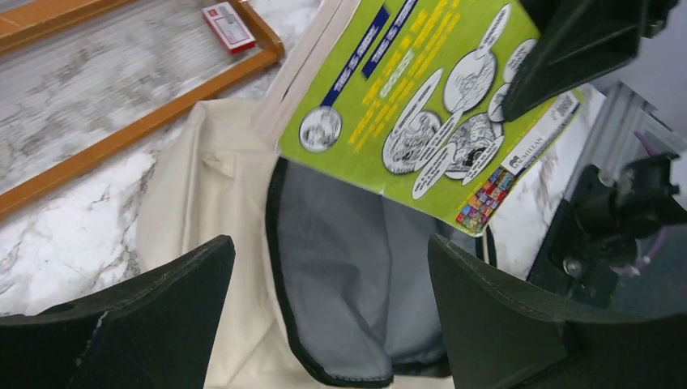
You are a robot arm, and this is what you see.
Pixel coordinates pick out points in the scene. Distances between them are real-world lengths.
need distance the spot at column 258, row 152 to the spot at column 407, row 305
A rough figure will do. About 24 cm.
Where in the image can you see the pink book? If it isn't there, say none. none
